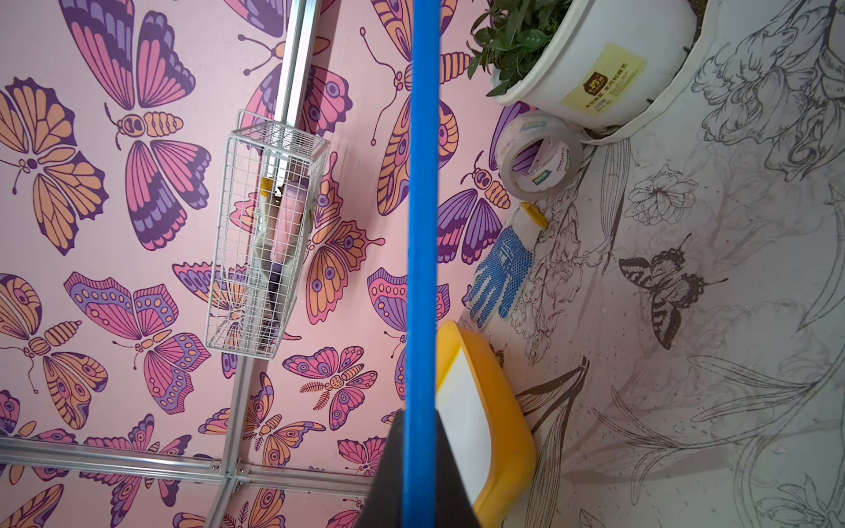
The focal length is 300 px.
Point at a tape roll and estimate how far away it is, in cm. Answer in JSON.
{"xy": [538, 133], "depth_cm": 36.3}
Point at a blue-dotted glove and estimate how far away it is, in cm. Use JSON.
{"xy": [503, 270], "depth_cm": 50.1}
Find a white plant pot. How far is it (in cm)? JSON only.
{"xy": [614, 56], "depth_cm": 27.8}
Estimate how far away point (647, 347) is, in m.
0.263
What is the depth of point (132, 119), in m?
0.437
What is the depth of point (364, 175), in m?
0.504
